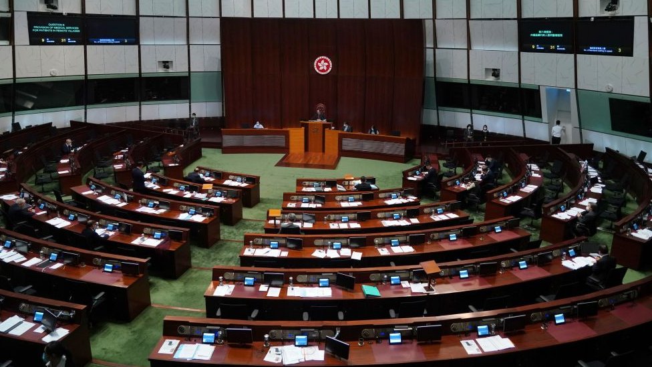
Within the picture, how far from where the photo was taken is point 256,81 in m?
21.2

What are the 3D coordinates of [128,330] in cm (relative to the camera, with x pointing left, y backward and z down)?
(310, -780, 231)

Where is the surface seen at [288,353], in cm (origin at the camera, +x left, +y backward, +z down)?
(45, -602, 206)

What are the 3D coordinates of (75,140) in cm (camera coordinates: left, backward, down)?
(925, -1833, -160)

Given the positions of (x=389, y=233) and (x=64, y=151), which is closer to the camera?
(x=389, y=233)

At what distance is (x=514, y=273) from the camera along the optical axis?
324 inches

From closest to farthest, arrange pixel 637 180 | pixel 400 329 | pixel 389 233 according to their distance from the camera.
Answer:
1. pixel 400 329
2. pixel 389 233
3. pixel 637 180

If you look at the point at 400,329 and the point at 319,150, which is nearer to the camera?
the point at 400,329

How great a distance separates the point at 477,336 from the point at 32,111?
19587 millimetres

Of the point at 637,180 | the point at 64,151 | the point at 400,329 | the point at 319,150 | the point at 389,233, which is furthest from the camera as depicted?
the point at 319,150

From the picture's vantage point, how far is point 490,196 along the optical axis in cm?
1238

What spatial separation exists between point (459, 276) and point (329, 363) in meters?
3.14

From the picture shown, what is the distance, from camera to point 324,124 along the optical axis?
19469 mm

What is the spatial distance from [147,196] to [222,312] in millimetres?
5432

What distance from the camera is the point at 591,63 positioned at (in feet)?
55.1

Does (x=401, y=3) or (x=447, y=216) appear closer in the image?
(x=447, y=216)

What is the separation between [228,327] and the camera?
627cm

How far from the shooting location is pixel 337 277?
25.3ft

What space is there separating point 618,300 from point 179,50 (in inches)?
782

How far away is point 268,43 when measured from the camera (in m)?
20.7

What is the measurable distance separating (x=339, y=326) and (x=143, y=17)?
750 inches

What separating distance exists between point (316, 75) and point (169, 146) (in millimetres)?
6726

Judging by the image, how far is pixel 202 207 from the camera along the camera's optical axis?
11102mm
